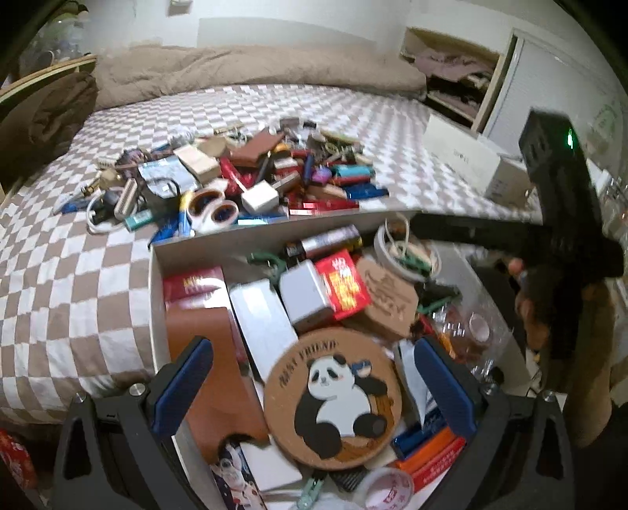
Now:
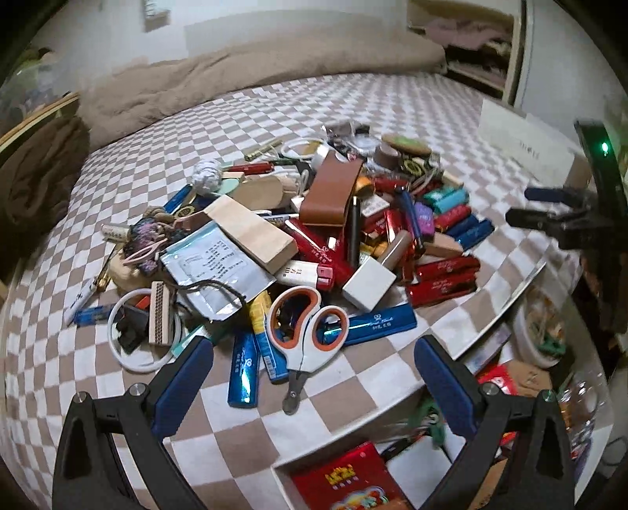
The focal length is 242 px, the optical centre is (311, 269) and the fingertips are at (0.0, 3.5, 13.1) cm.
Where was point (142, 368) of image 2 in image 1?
[102, 230]
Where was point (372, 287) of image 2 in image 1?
[260, 198]
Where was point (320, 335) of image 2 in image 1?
[217, 216]
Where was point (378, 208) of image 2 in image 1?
[289, 165]
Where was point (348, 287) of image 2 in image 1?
[244, 195]
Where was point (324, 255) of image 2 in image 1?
[238, 180]
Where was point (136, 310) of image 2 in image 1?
[112, 193]
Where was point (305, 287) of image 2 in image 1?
[216, 190]
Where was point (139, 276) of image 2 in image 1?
[121, 180]
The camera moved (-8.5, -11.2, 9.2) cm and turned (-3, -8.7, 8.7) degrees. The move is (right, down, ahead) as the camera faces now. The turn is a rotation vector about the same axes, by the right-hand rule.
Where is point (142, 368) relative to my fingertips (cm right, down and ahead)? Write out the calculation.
Match in image 1: (102, 230)
Lens distortion: too large to triangulate
Depth by eye ≈ 16.4 cm
Right of the camera ≈ -15.1 cm
Down from the camera ≈ 8.9 cm
Offset = (right, down, depth) − fingertips = (-15.1, 8.9, 16.4) − (0.0, 3.5, 13.1) = (-15.1, 5.4, 3.3) cm
Between the fingers? no
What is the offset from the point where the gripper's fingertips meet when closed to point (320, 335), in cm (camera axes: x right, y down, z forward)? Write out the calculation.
Match in image 1: (217, 216)
Lens distortion: small
Without the rotation = (217, 216) rotated by (3, 8.7, -8.7) degrees = (249, 217)
Parallax in y = 217 − 335 = -118 px
Pixels from centre = 217 − 269 = -52 px
Depth = (focal length × move down − pixels from centre × move ahead) / parallax = (242 × (-11.2) − (-52) × 9.2) / (-118) = (-2710.4 − (-478.4)) / (-118) = -2232 / (-118) = 18.9 cm
Right of the camera = (x − centre x) × depth / focal length = (320 − 311) × 18.9 / 242 = 0.7 cm
Down from the camera = (y − centre y) × depth / focal length = (335 − 269) × 18.9 / 242 = 5.2 cm
Offset = (right, down, depth) − fingertips = (0.7, 5.2, 18.9) − (0.0, 3.5, 13.1) = (0.7, 1.7, 5.8) cm
Between the fingers? no
